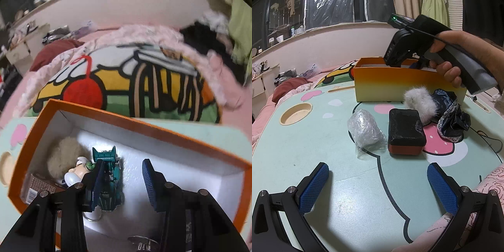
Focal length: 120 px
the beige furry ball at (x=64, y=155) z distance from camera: 5.3 in
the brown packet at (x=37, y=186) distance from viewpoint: 3.9 in
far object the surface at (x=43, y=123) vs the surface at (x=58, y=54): the surface at (x=58, y=54)
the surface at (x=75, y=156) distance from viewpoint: 5.3 in
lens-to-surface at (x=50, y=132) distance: 5.3 in
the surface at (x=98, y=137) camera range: 6.3 in
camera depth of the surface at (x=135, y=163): 5.6 in
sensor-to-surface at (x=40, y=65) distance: 22.0 in
